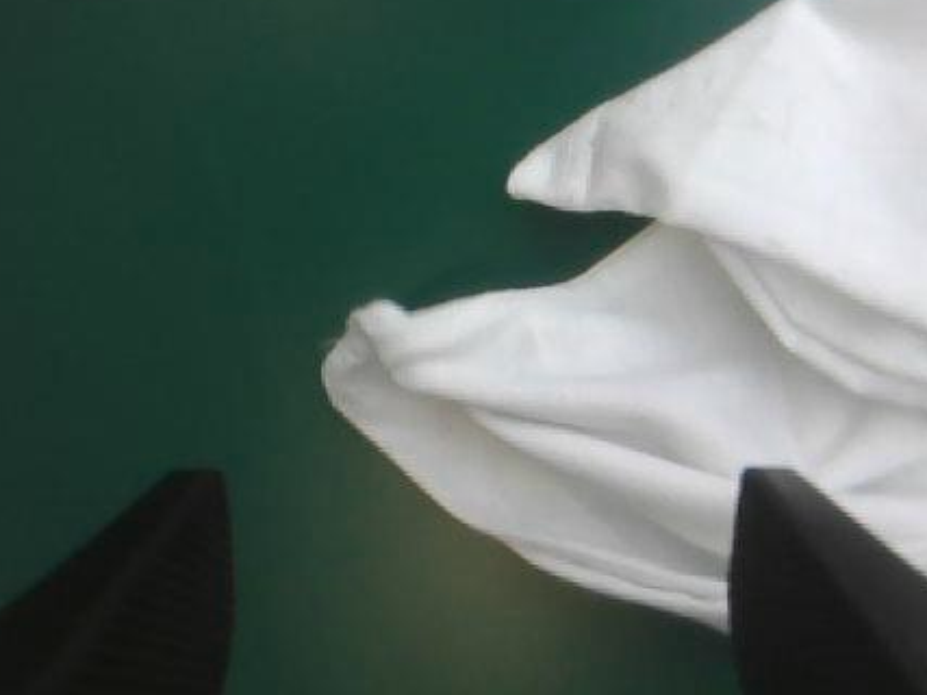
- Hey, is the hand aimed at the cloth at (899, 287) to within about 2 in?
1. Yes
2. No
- 2. No
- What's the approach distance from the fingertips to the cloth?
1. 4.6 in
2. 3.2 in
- 2. 3.2 in
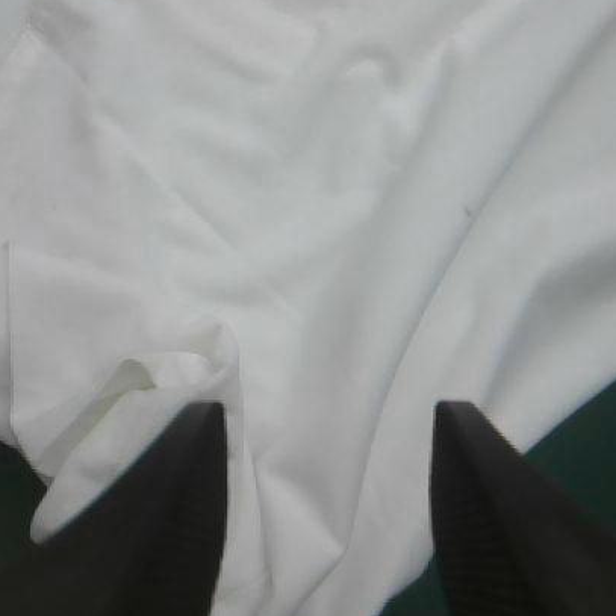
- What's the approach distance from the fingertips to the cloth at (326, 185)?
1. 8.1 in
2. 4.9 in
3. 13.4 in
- 1. 8.1 in
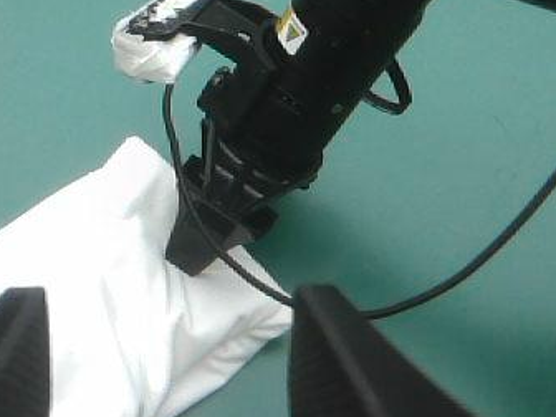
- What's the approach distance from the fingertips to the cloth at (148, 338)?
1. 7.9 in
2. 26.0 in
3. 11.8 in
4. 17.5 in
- 3. 11.8 in
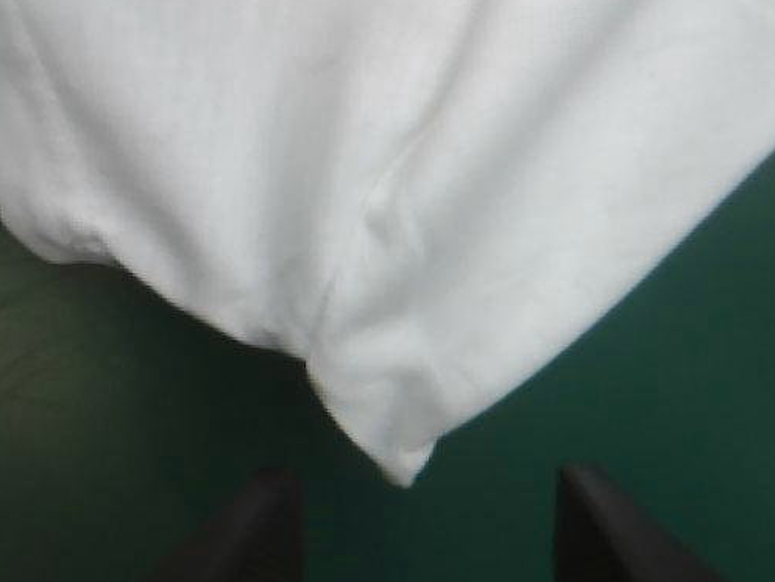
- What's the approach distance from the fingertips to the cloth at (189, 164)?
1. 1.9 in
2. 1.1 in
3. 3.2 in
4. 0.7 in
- 1. 1.9 in
